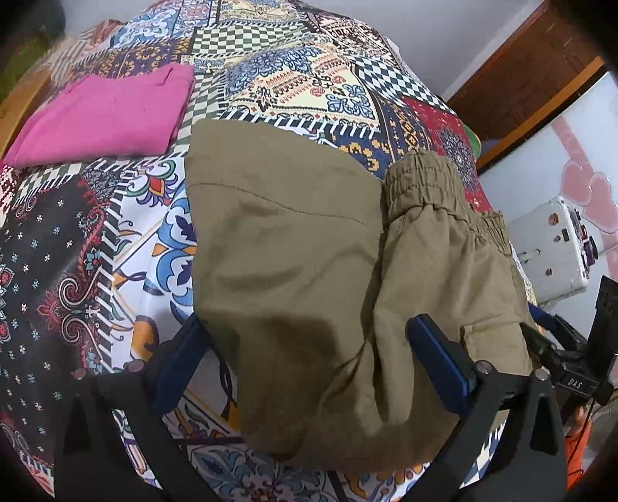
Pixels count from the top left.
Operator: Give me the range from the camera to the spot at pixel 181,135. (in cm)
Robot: 17.7 cm
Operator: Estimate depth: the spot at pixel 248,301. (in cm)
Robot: 9.3 cm
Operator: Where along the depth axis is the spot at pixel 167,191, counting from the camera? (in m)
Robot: 0.148 m
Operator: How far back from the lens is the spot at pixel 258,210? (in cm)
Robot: 10.8 cm
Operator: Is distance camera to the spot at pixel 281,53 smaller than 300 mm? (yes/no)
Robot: Yes
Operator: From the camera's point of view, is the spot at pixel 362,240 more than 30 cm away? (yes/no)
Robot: No
